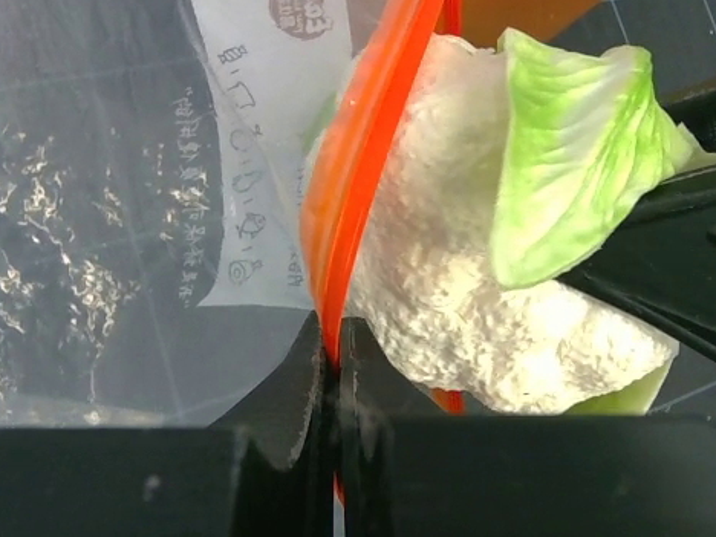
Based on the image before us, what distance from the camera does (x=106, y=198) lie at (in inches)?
14.08

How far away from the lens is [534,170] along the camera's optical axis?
0.310 feet

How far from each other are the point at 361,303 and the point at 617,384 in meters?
0.063

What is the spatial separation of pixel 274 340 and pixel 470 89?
0.915ft

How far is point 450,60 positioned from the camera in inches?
5.01

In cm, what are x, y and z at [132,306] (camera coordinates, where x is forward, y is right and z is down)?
(35.3, -13.3, 2.3)

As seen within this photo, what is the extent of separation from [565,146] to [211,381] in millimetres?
302

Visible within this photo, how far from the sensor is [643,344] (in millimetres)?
137

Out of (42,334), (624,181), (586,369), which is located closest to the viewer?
(624,181)

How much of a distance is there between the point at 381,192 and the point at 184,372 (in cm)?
26.4

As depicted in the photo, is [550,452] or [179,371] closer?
[550,452]

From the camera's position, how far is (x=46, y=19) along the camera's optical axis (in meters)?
0.369

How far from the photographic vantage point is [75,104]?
1.195ft

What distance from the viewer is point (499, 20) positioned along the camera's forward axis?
0.351 meters

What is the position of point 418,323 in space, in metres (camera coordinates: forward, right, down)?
(0.132, 0.013, 0.012)

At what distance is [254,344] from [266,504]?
0.330 meters

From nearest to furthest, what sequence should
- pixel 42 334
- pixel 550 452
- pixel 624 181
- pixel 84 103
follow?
pixel 550 452, pixel 624 181, pixel 42 334, pixel 84 103

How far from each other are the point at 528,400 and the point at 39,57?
1.193 feet

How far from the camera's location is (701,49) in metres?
0.527

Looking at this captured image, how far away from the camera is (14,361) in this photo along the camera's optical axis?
1.083 ft

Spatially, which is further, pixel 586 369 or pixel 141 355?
pixel 141 355

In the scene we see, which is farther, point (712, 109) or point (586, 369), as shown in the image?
point (712, 109)

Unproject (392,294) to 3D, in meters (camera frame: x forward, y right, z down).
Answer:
(0.134, 0.008, 0.006)
